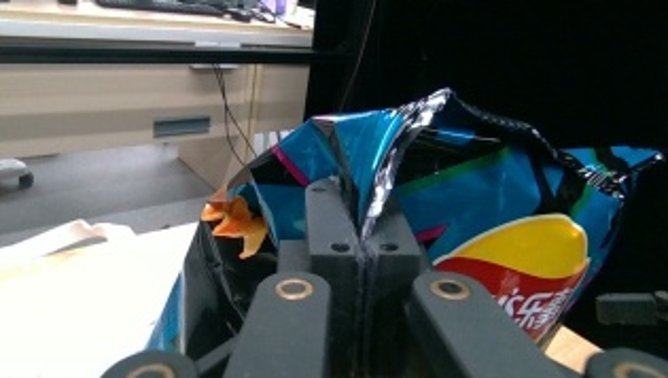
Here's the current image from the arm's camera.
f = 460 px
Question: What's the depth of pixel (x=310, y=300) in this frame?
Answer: ~0.07 m

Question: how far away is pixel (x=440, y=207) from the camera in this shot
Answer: ~0.13 m

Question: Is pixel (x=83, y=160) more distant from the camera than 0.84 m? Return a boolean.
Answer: True

